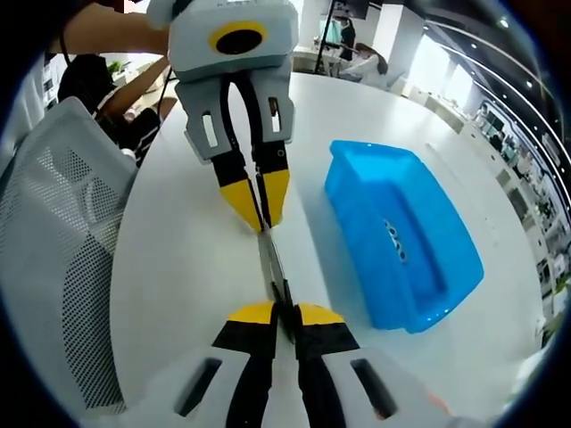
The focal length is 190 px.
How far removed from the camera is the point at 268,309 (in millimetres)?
95

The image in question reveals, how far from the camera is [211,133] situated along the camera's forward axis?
0.370ft

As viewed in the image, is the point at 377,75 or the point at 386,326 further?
the point at 377,75

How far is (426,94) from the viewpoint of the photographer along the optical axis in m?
1.75

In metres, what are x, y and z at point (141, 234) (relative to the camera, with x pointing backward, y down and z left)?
(-0.138, 0.015, 0.137)

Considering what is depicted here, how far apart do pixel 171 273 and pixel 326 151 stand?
0.23 m

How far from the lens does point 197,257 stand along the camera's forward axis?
13.7cm

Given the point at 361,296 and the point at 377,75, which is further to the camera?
the point at 377,75

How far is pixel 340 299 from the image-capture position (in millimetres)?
132

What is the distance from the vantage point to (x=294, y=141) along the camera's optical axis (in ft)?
0.80

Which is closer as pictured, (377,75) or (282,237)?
(282,237)

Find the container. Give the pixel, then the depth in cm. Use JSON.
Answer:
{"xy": [438, 267], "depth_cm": 15.0}

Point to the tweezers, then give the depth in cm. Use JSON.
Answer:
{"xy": [269, 259], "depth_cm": 14.5}

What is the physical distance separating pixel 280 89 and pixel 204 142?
0.211 feet

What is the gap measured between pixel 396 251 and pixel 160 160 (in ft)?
0.88

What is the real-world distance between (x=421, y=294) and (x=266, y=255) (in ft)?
0.49

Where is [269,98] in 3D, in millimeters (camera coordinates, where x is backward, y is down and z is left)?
(-113, -84, 12)

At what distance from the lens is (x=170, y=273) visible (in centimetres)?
12.5

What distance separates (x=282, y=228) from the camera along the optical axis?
6.39 inches
